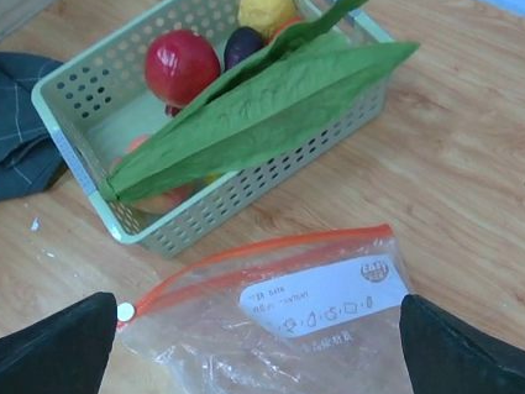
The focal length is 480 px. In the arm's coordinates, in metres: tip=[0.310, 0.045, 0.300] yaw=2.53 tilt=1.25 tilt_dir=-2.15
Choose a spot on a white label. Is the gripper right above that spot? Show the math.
White label: pixel (318, 297)
Where the gripper would land: (302, 385)
Gap right in the picture ≈ 0.015 m
Gap up in the picture ≈ 0.068 m
Picture right, in the arm's axes = (cos(yaw), sin(yaw)) = (cos(2.53), sin(2.53)) = (-0.819, 0.574)
Picture up, in the arm's axes = (-sin(yaw), cos(yaw)) = (-0.574, -0.819)
Move = gap right × picture right + gap up × picture up = 0.015 × (-0.819, 0.574) + 0.068 × (-0.574, -0.819) = (-0.051, -0.047) m
New position = tip + move = (0.310, 0.045) + (-0.051, -0.047) = (0.259, -0.002) m
Length of the move = √((-0.051)² + (-0.047)²) = 0.069 m
Lined up (within 0.02 m)? 0.069 ≥ 0.02, so no
